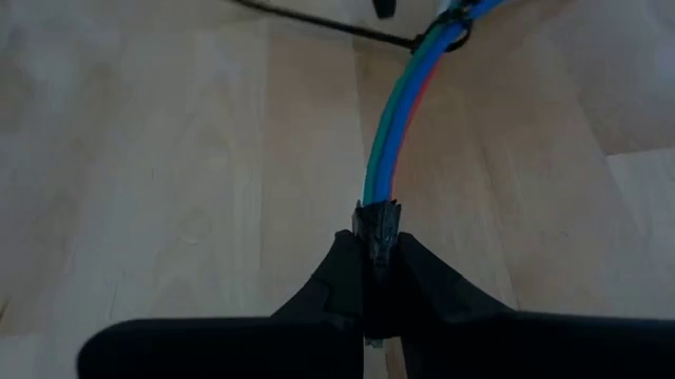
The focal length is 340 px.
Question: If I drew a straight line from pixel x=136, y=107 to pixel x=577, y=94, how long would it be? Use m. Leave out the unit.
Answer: 0.217

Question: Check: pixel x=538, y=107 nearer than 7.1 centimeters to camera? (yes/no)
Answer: no

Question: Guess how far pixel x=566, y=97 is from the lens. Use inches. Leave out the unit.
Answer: 5.8

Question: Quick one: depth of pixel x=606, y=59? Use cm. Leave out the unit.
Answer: 15.3

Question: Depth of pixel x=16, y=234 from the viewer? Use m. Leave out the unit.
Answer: 0.164

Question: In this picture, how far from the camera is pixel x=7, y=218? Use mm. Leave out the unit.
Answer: 168

